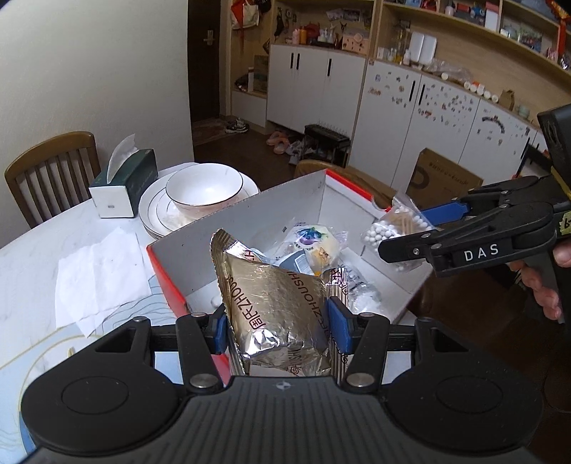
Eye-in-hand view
Operator: Where along the depth axis is the point at x=216, y=97, counting from the camera (meters)? Round it.
Robot: 2.8
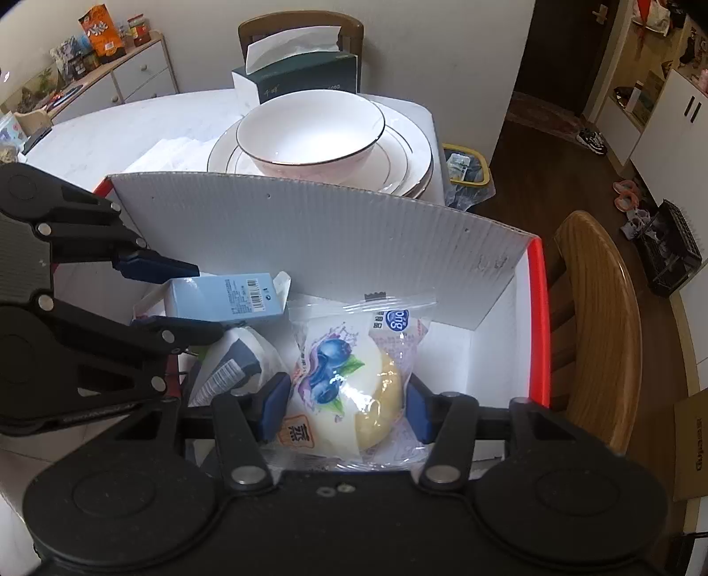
Operator: Where along the depth axis is the point at x=435, y=114, counting from the camera (meters)? Round it.
Robot: 1.0
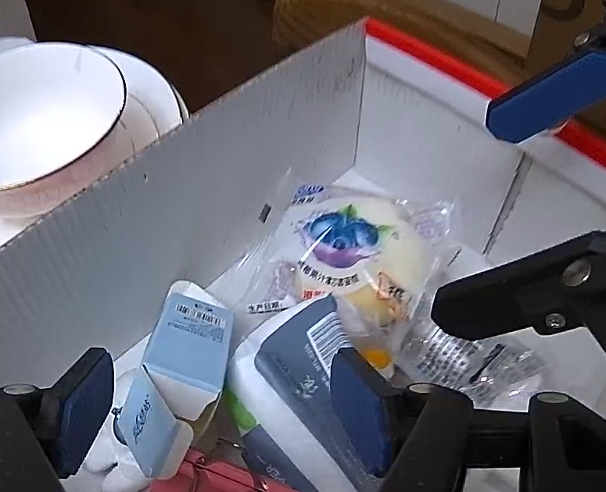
Operator: Where along the depth axis is the point at x=445, y=65, counting from the camera (meters)? Round it.
Robot: 0.3
